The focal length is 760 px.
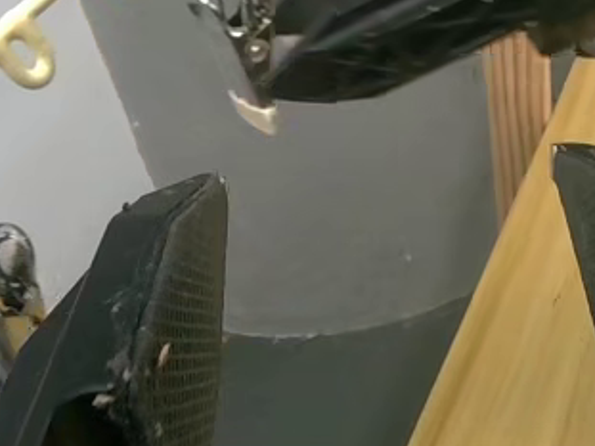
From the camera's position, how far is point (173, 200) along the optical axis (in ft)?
0.299

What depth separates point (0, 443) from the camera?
0.216ft

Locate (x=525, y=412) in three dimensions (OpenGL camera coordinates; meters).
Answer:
(0.104, -0.085, -0.344)

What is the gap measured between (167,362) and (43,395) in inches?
0.48

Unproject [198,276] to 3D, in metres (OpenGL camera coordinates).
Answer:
(-0.011, -0.006, -0.088)

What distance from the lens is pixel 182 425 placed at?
0.079 meters

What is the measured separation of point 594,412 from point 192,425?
0.978ft

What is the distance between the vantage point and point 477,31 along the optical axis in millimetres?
173

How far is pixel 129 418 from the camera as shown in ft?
0.222

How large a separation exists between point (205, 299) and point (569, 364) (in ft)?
0.999

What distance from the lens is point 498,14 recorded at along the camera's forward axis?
17.1cm

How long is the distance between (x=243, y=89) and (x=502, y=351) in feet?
0.771

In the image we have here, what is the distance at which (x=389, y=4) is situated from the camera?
16.7 cm

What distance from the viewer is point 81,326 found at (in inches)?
2.86

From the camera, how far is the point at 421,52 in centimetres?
17.4

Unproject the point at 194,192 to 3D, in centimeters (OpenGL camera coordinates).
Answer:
(-1.2, 0.4, -9.4)
